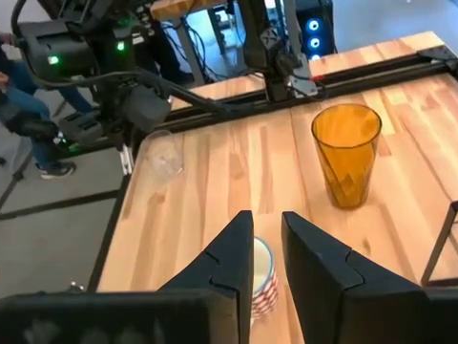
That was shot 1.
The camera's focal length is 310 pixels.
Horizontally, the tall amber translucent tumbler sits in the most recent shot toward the right.
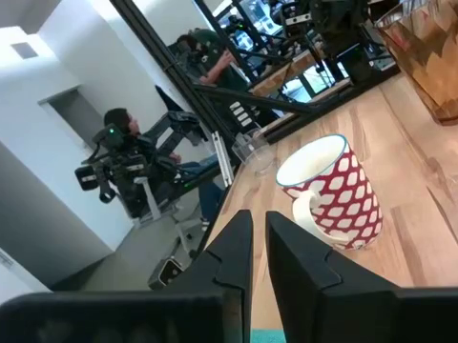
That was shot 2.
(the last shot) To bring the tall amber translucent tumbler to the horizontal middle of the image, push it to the left.
